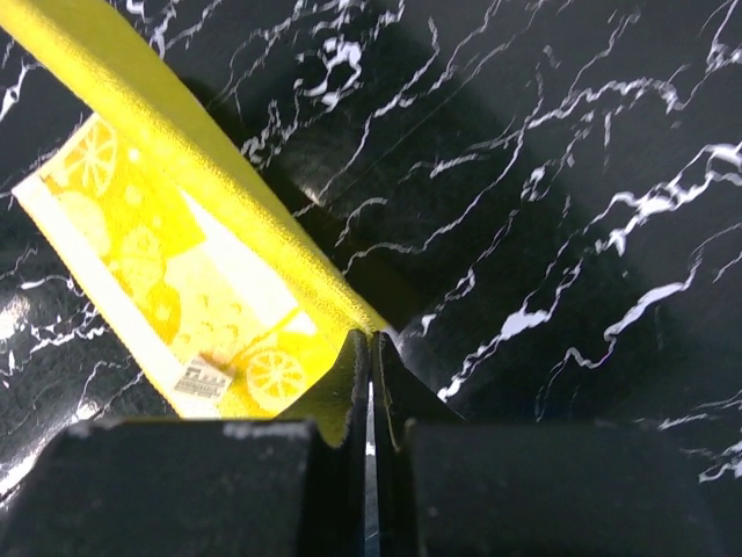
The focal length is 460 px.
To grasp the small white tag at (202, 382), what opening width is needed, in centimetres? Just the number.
2.6
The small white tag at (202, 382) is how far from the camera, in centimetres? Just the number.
26.1
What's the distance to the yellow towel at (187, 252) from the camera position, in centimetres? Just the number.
28.5
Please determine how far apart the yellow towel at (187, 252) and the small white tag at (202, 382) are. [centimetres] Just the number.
8.2
